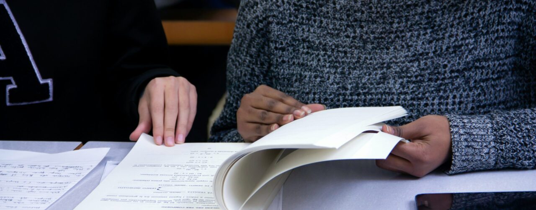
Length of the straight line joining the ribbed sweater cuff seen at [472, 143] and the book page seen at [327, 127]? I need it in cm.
Roughly 23.4 cm
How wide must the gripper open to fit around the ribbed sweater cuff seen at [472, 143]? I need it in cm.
Roughly 7.5 cm
